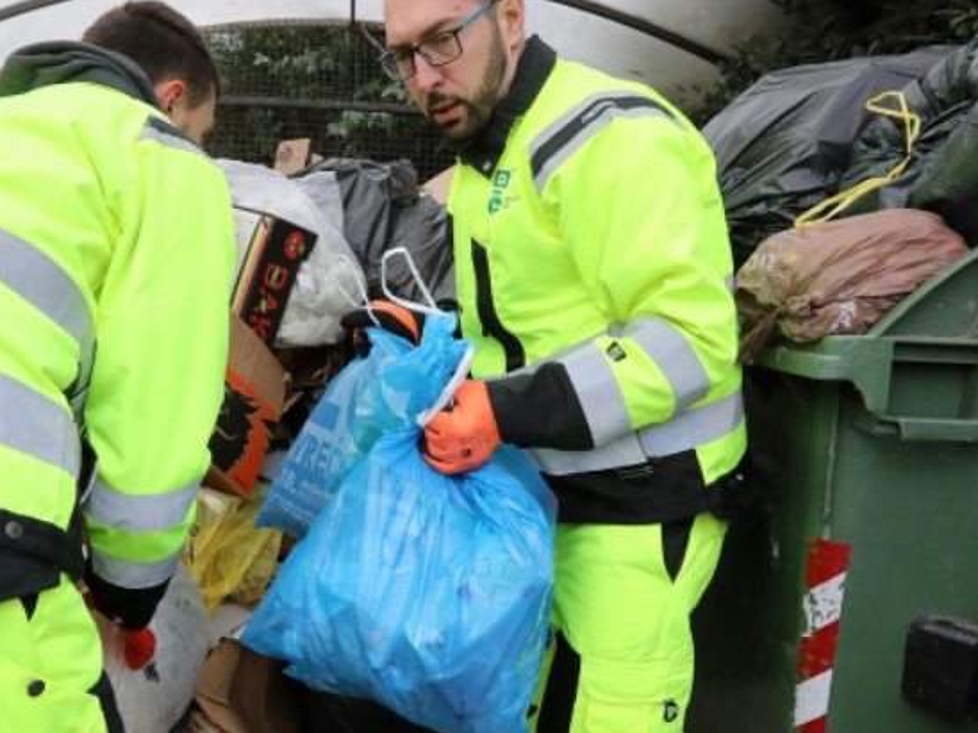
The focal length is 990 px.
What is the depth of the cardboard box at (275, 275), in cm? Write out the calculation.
Edges: (271, 214), (271, 346)
True span ≈ 34.6 cm
Span in the image = 346 - 214 = 132 px
Depth = focal length * true span / span in the image = 990 * 34.6 / 132 = 259.5 cm
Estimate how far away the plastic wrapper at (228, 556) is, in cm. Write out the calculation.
Edges: (213, 489), (213, 614)
True span ≈ 31.8 cm
Span in the image = 614 - 489 = 125 px
Depth = focal length * true span / span in the image = 990 * 31.8 / 125 = 251.9 cm
